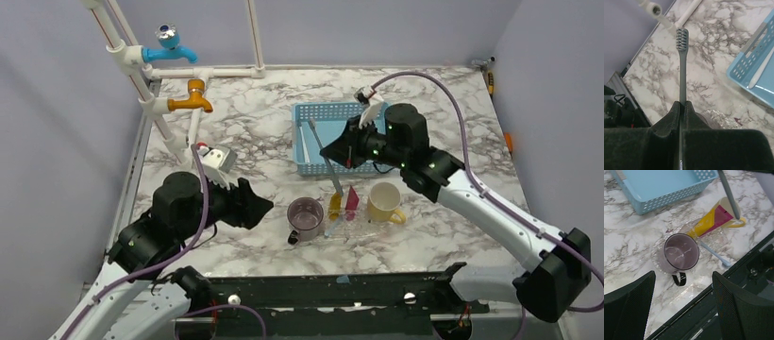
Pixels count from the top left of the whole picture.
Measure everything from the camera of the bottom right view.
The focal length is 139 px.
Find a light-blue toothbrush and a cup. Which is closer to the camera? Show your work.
Light-blue toothbrush: pixel (715, 255), depth: about 47.1 cm
Cup: pixel (680, 256), depth: about 40.2 cm
Comparison: 40.2 < 47.1
Closer: cup
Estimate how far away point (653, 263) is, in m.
0.377
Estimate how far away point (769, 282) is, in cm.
54.8
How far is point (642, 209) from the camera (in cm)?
36.2
